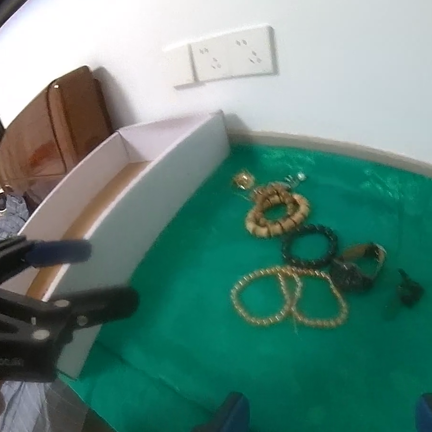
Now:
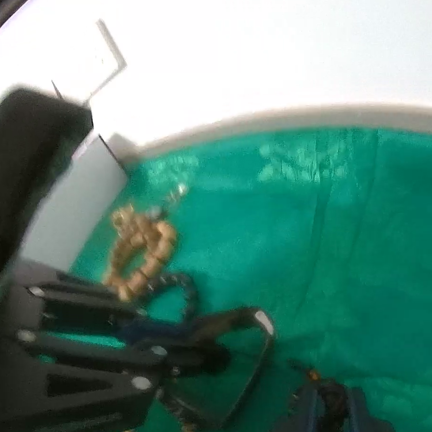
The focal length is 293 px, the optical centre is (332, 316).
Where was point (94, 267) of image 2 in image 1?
[219, 210]
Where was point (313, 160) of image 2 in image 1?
[396, 186]
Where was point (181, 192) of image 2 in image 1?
[299, 178]
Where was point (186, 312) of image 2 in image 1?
[332, 245]
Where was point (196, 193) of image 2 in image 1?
[313, 183]
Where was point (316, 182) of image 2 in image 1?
[397, 199]
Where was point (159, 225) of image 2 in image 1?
[294, 195]
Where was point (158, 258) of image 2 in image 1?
[303, 214]
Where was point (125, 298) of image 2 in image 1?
[280, 232]
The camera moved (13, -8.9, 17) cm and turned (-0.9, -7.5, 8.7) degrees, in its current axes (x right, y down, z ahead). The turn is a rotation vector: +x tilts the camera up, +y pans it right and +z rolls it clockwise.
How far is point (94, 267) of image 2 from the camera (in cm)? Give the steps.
Same point in image 1: (219, 210)
Lens distortion: too large to triangulate
Depth ≈ 24.4 cm
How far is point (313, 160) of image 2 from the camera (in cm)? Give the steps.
Same point in image 1: (396, 186)
Lens distortion: too large to triangulate
Depth ≈ 20.9 cm
